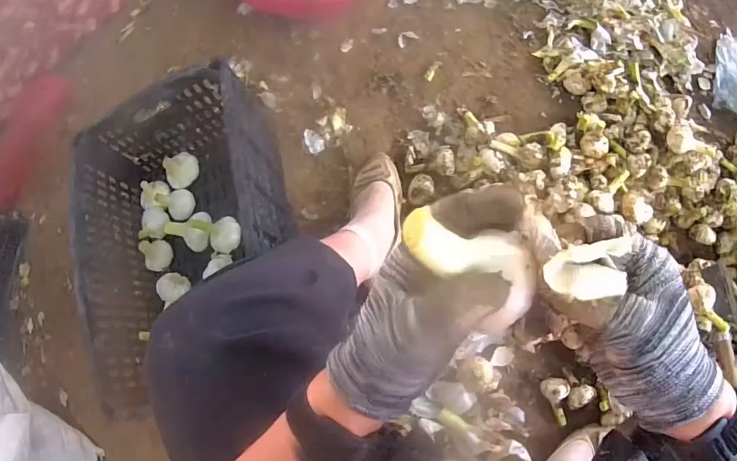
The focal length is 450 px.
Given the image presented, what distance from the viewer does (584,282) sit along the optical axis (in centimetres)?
19.1

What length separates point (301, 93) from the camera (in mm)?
767

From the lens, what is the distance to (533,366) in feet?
2.071

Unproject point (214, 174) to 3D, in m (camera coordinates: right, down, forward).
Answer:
(-0.272, -0.103, 0.759)

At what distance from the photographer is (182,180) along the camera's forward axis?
2.279 feet

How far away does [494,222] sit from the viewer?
0.739 feet

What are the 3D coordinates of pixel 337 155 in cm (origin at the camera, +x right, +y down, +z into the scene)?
(-5.2, -12.2, 73.1)

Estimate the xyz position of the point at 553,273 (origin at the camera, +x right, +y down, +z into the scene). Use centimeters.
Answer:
(8.5, 1.9, 19.5)

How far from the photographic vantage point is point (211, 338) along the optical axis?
0.966ft

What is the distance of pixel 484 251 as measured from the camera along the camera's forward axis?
21.4cm

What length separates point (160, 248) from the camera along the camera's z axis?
671mm

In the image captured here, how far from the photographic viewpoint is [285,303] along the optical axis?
1.135 feet
